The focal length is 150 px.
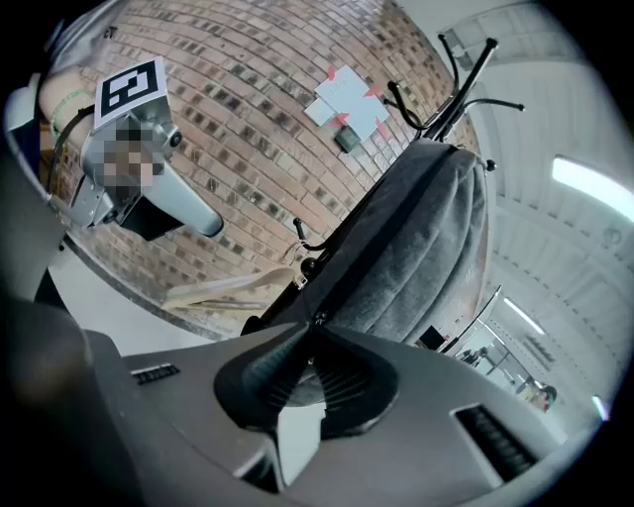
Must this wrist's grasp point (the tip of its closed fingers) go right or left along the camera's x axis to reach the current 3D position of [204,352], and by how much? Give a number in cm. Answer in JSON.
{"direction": "left", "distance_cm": 4.9}

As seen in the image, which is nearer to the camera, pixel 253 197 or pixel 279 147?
pixel 279 147

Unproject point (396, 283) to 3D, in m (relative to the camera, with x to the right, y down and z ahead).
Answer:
(0.058, 0.023, 0.097)

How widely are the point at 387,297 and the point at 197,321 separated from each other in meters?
1.110

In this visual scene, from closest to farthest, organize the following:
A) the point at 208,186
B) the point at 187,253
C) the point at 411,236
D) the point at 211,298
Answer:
1. the point at 411,236
2. the point at 211,298
3. the point at 208,186
4. the point at 187,253

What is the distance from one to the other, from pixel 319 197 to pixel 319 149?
0.647 ft

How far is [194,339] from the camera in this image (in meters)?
0.779

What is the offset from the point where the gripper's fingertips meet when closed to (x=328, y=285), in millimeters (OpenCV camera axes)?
(18, -24, 16)

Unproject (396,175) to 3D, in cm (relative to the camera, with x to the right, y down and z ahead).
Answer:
(7.5, -6.9, 11.9)

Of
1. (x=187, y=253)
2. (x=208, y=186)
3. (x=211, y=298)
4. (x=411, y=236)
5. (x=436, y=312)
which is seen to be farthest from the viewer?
(x=187, y=253)

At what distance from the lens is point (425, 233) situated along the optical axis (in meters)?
0.088

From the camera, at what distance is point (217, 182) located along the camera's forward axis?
48.4 centimetres

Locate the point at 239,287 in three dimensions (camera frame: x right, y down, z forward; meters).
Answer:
(-0.155, 0.075, 0.282)

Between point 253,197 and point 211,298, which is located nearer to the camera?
point 211,298

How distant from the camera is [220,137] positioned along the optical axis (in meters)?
0.409

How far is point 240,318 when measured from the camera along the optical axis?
80.8 cm

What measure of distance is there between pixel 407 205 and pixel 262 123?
60.1cm

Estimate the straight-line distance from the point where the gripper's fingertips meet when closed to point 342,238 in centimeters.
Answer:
17.1

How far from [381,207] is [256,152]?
21.94 inches

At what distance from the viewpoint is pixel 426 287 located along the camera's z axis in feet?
0.321

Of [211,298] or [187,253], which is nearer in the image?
[211,298]

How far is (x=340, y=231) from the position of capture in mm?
273

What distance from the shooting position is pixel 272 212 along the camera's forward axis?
596 mm

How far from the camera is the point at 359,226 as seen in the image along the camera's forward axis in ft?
0.419

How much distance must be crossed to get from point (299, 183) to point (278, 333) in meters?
0.580

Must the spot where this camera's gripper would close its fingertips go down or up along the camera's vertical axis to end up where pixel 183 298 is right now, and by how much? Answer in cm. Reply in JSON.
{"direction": "down", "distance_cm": 3.9}

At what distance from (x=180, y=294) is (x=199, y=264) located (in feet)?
1.590
